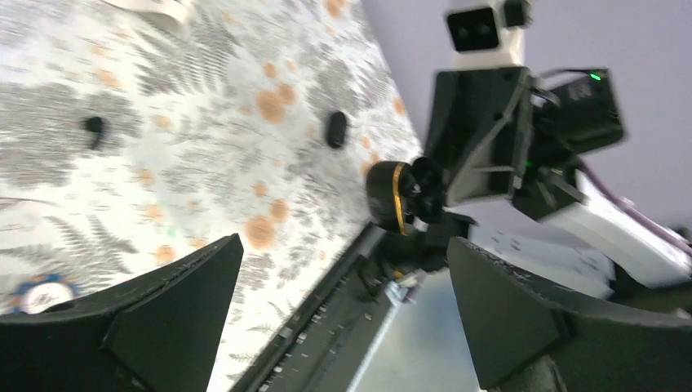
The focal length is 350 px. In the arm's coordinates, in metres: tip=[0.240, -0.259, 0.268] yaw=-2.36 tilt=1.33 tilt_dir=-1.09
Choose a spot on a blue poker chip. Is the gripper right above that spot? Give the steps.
Blue poker chip: pixel (49, 289)
Where the gripper would land: (120, 279)
Offset right in the picture ≈ -0.047 m
Offset up in the picture ≈ -0.011 m
Picture right, in the arm's axes = (cos(yaw), sin(yaw)) = (cos(-2.36), sin(-2.36)) = (-0.710, -0.704)
Picture up, in the arm's axes = (-sin(yaw), cos(yaw)) = (0.704, -0.710)
Move = offset right × picture right + offset up × picture up = -0.047 × (-0.710, -0.704) + (-0.011) × (0.704, -0.710) = (0.026, 0.041) m
New position = tip + move = (0.240, -0.259) + (0.026, 0.041) = (0.266, -0.218) m
Length of the move = √(0.026² + 0.041²) = 0.049 m
Lined up (within 0.02 m)? 0.049 ≥ 0.02, so no
